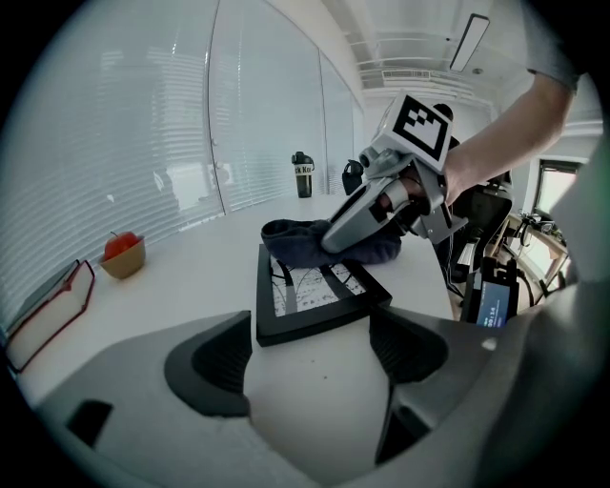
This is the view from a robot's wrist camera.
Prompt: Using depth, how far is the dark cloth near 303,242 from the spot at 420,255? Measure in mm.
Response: They're about 189 mm apart.

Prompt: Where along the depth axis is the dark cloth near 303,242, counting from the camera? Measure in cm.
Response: Somewhere near 16 cm.

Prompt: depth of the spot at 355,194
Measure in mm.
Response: Around 188 mm.

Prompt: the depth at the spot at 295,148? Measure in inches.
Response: Its depth is about 34 in.

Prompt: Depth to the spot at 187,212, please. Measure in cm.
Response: Estimated at 43 cm.

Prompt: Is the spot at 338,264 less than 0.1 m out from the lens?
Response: no

